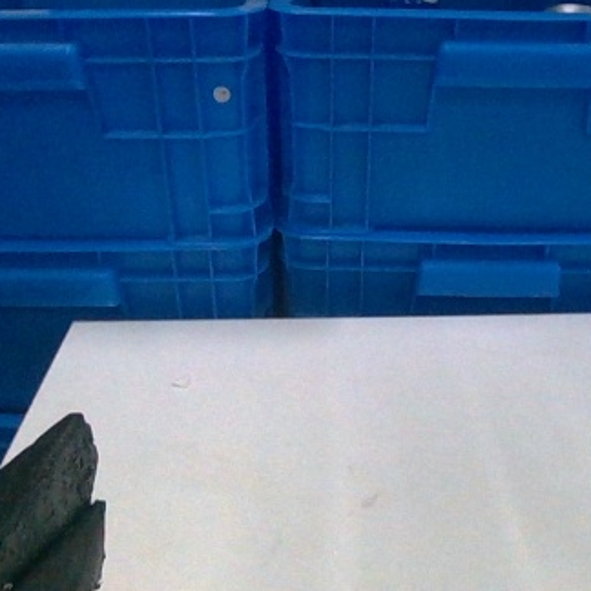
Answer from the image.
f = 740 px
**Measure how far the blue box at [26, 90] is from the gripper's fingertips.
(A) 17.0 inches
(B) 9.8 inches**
(A)

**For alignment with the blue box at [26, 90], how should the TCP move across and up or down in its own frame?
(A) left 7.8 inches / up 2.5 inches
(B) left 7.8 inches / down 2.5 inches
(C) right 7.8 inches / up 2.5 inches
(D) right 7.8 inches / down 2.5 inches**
(B)

